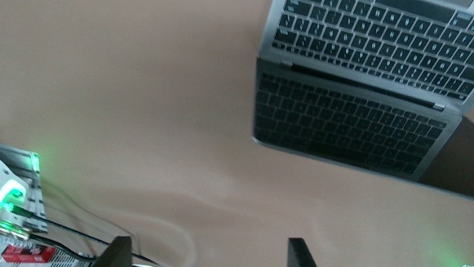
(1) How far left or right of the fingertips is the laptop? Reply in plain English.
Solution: 194mm to the right to line up with the laptop.
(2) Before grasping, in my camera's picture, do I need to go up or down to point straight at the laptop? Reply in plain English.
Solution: It's up.
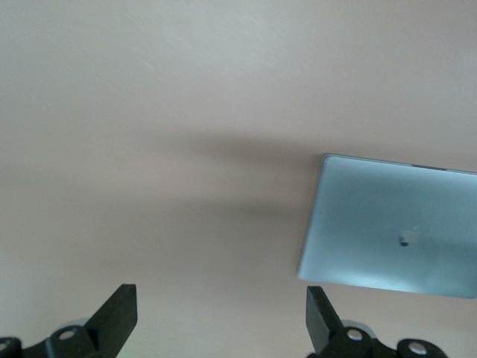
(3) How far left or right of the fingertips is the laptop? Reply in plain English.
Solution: 242mm to the right to line up with the laptop.
